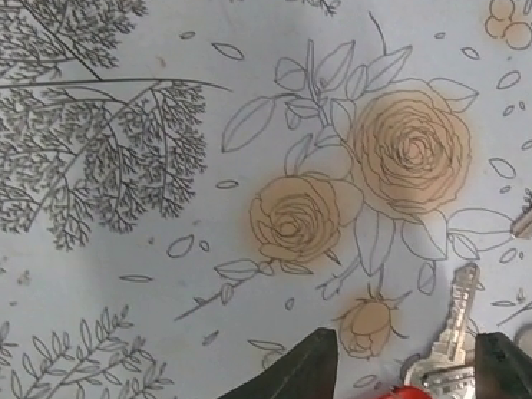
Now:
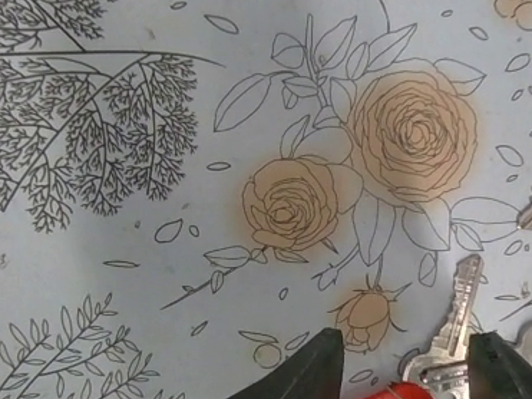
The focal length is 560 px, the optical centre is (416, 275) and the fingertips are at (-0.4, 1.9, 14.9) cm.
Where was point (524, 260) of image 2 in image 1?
[518, 267]
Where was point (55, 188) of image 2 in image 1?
[74, 208]
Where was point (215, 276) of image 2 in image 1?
[225, 288]
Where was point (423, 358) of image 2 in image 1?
[424, 362]
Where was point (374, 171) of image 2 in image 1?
[374, 186]
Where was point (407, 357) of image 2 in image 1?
[408, 362]
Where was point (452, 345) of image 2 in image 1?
[451, 350]
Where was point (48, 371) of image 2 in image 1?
[68, 380]
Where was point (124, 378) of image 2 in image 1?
[140, 386]
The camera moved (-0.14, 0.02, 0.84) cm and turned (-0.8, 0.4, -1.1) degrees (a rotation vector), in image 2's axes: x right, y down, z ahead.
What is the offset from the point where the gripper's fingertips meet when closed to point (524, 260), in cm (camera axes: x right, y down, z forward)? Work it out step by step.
Same point in image 1: (518, 267)
Lens distortion: small, but the point shifts too little to triangulate reliably
Depth by eye ≈ 17.9 cm
Right of the camera = (x − centre x) × depth / focal length = (524 − 416) × 17.9 / 560 = 3.5 cm
Down from the camera = (y − centre y) × depth / focal length = (260 − 275) × 17.9 / 560 = -0.5 cm
Offset = (right, down, depth) − fingertips = (3.5, -0.5, 17.9) − (-0.4, 1.9, 14.9) = (3.9, -2.4, 3.0) cm
Would the fingertips close on that exact spot? no
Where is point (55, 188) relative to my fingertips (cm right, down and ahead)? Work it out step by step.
Same point in image 1: (74, 208)
Lens distortion: small
With the camera's turn undone = (74, 208) rotated by (0.8, -0.4, 1.1) degrees = (69, 193)
Shift in x = 69 − 55 = 14 px
Pixels from centre = 69 − 416 = -347 px
Depth = (focal length × move right − pixels from centre × move ahead) / shift = (560 × (-0.14) − (-347) × 0.84) / 14 = (-78.4 − (-291.48)) / 14 = 213.08 / 14 = 15.2 cm
Right of the camera ≈ -10.0 cm
Down from the camera ≈ -2.4 cm
Offset = (right, down, depth) − fingertips = (-10.0, -2.4, 15.2) − (-0.4, 1.9, 14.9) = (-9.6, -4.3, 0.3) cm
Would the fingertips close on that exact spot? no
